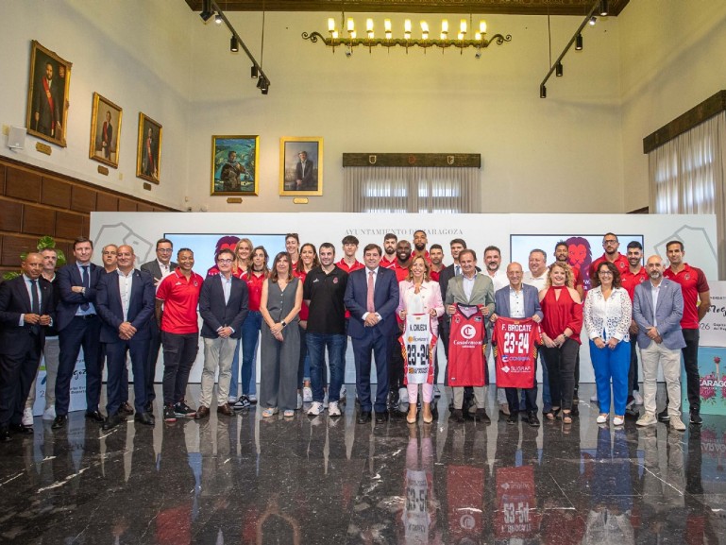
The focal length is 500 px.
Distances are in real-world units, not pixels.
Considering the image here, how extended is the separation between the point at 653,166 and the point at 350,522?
981 cm

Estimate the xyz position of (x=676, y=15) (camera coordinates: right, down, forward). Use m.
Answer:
(5.60, -4.59, 9.01)

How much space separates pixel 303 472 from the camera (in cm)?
331

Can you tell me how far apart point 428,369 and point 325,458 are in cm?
134

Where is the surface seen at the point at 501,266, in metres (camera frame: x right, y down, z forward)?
(1.92, -0.08, 6.95)

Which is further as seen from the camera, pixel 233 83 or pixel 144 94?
pixel 233 83

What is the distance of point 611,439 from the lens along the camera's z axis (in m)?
4.11

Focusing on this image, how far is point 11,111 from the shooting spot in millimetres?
6140

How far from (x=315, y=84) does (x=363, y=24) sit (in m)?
1.77

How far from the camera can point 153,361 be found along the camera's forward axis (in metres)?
5.18

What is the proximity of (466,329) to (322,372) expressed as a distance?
1473 mm

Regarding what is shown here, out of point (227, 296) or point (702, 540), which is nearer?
point (702, 540)

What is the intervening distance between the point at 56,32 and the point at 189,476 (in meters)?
6.63

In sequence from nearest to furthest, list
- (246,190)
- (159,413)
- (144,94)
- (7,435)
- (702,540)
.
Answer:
1. (702,540)
2. (7,435)
3. (159,413)
4. (144,94)
5. (246,190)

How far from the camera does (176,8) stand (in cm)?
1056

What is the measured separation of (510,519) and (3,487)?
9.74 ft

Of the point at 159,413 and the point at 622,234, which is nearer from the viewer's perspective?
the point at 159,413

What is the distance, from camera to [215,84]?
1143 cm

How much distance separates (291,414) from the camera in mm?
4831

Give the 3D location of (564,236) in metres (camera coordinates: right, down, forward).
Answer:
(2.80, -0.50, 7.03)

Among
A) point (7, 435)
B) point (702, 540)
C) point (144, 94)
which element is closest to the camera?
point (702, 540)

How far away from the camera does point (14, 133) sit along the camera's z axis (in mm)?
6047

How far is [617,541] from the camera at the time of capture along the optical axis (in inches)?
94.4
